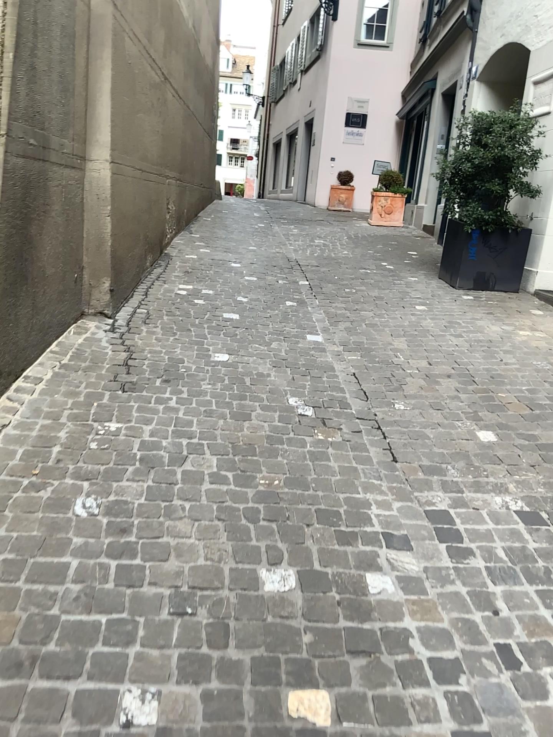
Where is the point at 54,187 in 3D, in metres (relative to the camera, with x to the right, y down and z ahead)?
(-1.15, -0.90, 3.19)

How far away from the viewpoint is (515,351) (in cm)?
412

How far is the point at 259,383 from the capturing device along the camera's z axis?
333cm

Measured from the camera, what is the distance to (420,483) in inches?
99.8

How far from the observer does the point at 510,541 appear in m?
2.20

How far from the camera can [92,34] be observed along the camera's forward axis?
3559mm

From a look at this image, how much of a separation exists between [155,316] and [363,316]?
1.59 m

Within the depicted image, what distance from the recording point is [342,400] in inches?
128

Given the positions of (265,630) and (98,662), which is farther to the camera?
(265,630)

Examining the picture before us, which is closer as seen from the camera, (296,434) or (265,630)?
(265,630)

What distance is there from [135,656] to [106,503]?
0.66 metres

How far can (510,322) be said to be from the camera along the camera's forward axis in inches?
188

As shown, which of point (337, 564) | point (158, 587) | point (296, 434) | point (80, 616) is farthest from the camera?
point (296, 434)

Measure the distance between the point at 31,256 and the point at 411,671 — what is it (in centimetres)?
243

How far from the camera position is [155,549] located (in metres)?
1.94

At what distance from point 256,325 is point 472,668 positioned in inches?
114

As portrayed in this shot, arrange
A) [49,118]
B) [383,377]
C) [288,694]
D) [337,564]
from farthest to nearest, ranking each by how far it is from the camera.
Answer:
[383,377] > [49,118] > [337,564] > [288,694]

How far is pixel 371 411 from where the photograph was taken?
316 cm

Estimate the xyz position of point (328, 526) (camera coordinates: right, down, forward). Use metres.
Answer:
(0.19, 0.60, 2.19)

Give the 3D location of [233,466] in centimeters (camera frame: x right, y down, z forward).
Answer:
(-17, 43, 249)

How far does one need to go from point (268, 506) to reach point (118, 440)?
0.73m

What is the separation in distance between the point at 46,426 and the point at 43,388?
0.37m

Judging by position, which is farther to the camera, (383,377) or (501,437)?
(383,377)
